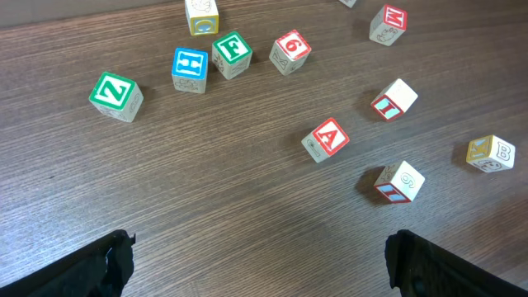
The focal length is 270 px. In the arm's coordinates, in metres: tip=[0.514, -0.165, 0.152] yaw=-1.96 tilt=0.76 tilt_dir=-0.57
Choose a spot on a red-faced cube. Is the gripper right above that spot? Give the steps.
Red-faced cube: at (327, 139)
Spot straight below the gripper: (233, 234)
Offset right in the picture ~ 0.083 m
Offset up in the picture ~ 0.088 m
Picture right, in the arm's axes = (cos(yaw), sin(yaw)) = (cos(-1.96), sin(-1.96)) = (-0.379, -0.925)
Picture up, in the arm's axes = (-sin(yaw), cos(yaw)) = (0.925, -0.379)
Move = offset right * picture right + offset up * picture up = 0.083 * (-0.379, -0.925) + 0.088 * (0.925, -0.379) = (0.050, -0.110) m
Goal = tip + move = (0.514, -0.165) + (0.050, -0.110) = (0.564, -0.275) m
Distance to move = sqrt(0.050**2 + (-0.110)**2) = 0.121 m
Lined up (within 0.02 m)? 0.121 >= 0.02, so no
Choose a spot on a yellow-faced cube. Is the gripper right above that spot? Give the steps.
Yellow-faced cube: at (206, 16)
Spot straight below the gripper: (233, 234)
Offset right in the picture ~ -0.038 m
Offset up in the picture ~ 0.207 m
Picture right, in the arm's axes = (cos(yaw), sin(yaw)) = (cos(-1.96), sin(-1.96)) = (-0.379, -0.925)
Picture up, in the arm's axes = (-sin(yaw), cos(yaw)) = (0.925, -0.379)
Move = offset right * picture right + offset up * picture up = -0.038 * (-0.379, -0.925) + 0.207 * (0.925, -0.379) = (0.206, -0.043) m
Goal = tip + move = (0.514, -0.165) + (0.206, -0.043) = (0.720, -0.208) m
Distance to move = sqrt(0.206**2 + (-0.043)**2) = 0.210 m
Lined up (within 0.02 m)? 0.210 >= 0.02, so no
